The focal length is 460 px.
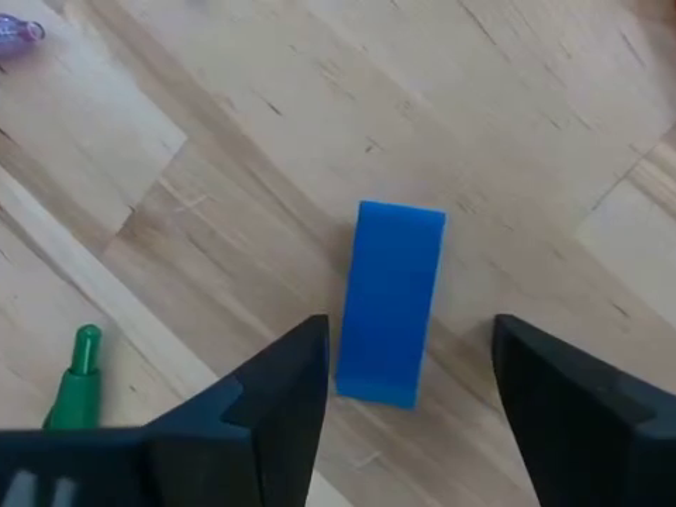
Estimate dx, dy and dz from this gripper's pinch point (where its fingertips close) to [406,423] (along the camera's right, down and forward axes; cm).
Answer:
(-0.2, 2.4, 0.5)

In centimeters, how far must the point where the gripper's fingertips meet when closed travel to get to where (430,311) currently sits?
0.6

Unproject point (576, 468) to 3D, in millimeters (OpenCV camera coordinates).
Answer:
(37, 34, 68)

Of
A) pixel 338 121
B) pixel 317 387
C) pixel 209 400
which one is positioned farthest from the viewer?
pixel 338 121

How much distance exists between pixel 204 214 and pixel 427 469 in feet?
0.284

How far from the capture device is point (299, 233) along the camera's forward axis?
0.382 ft

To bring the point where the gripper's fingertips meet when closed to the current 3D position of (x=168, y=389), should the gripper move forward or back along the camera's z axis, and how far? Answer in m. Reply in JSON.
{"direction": "forward", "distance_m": 0.022}

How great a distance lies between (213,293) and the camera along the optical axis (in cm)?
12.4

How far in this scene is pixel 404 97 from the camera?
107 mm

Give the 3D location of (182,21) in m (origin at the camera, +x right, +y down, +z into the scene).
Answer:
(-0.040, -0.060, 0.120)

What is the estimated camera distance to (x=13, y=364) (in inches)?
5.60

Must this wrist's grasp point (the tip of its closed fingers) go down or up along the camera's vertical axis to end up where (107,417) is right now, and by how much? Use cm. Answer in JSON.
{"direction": "down", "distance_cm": 2.9}

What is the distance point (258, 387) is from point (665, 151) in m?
0.096

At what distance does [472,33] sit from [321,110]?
1.55 inches

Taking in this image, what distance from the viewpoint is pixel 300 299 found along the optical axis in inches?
4.64

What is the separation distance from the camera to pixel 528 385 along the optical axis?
8.4 centimetres

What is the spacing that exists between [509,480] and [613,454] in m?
0.056

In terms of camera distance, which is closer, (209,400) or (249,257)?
(209,400)

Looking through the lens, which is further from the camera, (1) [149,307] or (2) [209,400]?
(1) [149,307]

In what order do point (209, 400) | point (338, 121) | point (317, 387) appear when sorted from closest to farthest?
point (209, 400), point (317, 387), point (338, 121)

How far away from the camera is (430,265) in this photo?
9.8 cm

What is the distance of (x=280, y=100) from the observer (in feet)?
0.378

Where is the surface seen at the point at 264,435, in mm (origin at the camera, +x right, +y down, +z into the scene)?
(-10, 24, 62)

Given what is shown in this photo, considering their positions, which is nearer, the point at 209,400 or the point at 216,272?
the point at 209,400

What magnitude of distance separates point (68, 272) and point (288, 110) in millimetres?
79

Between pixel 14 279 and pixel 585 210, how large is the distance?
15.6 centimetres

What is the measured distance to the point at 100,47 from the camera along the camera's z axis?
0.417 ft
